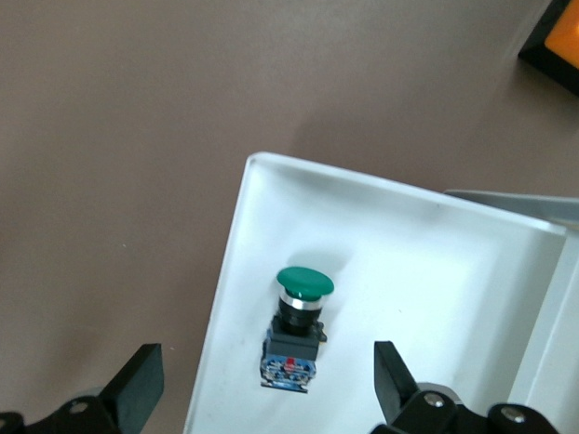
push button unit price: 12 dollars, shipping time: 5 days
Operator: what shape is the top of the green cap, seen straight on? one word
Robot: round
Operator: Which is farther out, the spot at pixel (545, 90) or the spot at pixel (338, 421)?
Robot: spot at pixel (545, 90)
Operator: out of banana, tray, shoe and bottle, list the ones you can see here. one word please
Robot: tray
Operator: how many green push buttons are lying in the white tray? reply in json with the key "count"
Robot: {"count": 1}
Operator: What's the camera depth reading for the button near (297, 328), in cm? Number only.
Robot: 23.3
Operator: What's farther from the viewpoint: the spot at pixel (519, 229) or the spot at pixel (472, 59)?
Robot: spot at pixel (472, 59)
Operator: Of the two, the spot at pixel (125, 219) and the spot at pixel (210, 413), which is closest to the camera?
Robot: spot at pixel (210, 413)
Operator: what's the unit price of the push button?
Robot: 12 dollars
